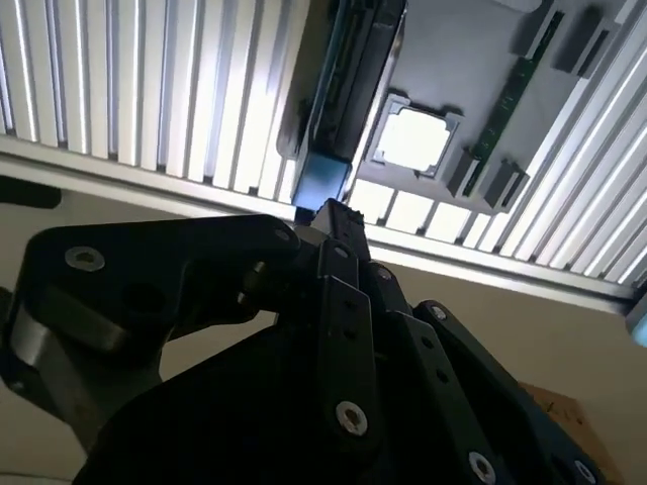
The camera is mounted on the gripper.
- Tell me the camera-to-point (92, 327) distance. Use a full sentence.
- Seen from the camera, point (92, 327) lies at a depth of 66 millimetres.
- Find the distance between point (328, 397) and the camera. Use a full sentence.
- Point (328, 397) sits 66 millimetres from the camera.
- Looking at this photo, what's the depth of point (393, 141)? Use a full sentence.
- Point (393, 141) appears at a camera distance of 313 millimetres.
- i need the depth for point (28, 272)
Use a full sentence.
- The distance between the lens and point (28, 272) is 67 millimetres.
